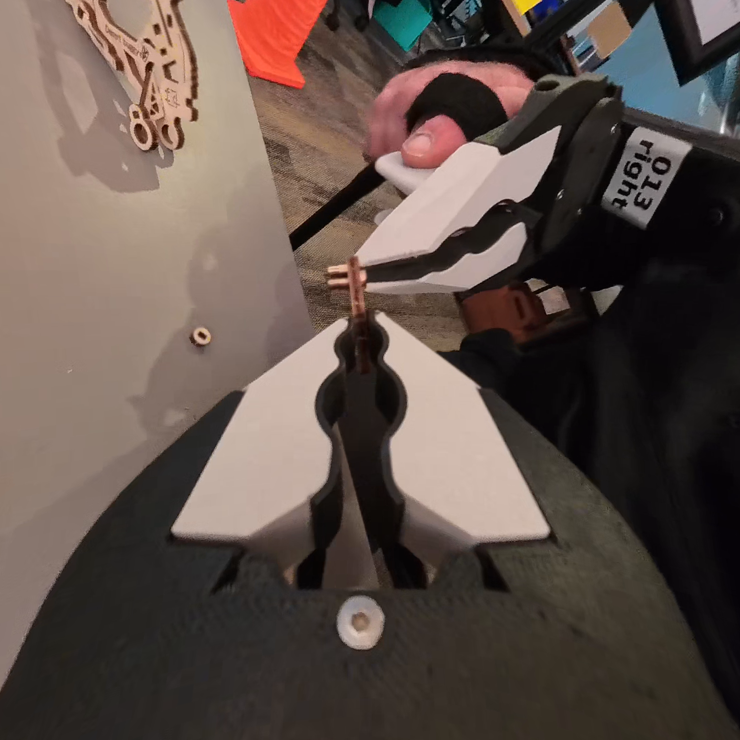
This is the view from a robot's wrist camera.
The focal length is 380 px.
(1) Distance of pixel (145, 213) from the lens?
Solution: It's about 16.4cm away.
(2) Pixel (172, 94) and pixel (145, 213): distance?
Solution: I'd say 5.5cm.
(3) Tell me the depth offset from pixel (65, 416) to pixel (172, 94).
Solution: It's 4.0cm deeper.
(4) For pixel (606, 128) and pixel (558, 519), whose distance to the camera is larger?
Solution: Pixel (606, 128), by depth.
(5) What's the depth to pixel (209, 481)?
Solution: It's roughly 7.3cm from the lens.
